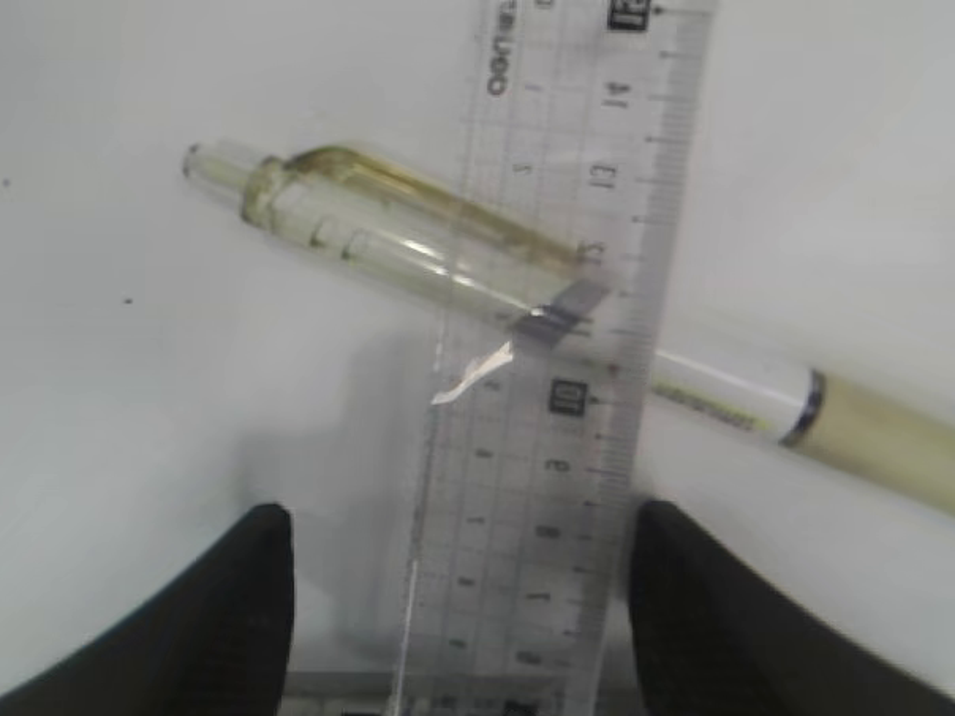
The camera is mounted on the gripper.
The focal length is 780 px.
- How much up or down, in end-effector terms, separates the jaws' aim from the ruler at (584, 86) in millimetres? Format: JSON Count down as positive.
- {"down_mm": -69}
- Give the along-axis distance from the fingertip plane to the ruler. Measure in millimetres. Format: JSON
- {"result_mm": 15}
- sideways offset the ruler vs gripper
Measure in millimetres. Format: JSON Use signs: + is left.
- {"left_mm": -17}
